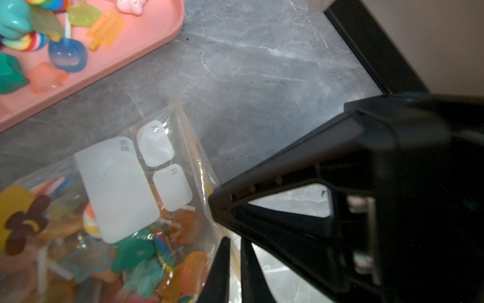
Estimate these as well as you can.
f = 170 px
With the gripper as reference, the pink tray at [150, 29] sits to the left.
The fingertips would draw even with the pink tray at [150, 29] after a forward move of 0.109 metres.
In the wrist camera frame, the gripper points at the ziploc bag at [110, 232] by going up.
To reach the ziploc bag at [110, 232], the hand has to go left.
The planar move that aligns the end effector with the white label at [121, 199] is 0.064 metres to the left and 0.022 metres up.
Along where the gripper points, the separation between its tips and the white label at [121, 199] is 0.010 metres.
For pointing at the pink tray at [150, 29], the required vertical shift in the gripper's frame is up.
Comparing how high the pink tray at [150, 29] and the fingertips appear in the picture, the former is higher.
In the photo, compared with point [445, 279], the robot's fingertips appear higher.
